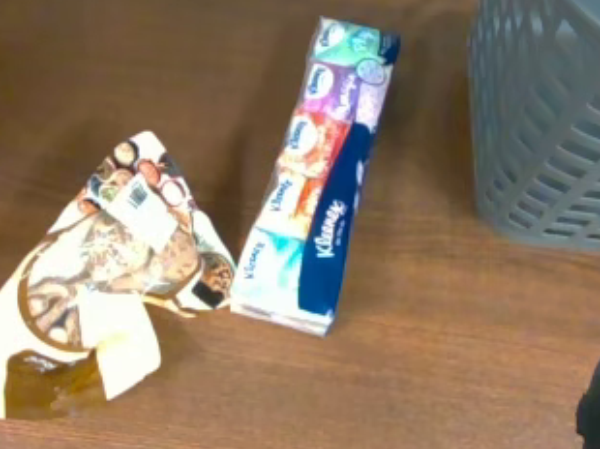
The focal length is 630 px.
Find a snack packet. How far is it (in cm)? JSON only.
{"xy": [53, 351], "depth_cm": 42.5}
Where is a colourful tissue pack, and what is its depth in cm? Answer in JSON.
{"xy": [293, 258], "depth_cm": 44.0}
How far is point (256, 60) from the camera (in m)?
0.599
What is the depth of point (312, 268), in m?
0.438
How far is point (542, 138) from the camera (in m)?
0.367
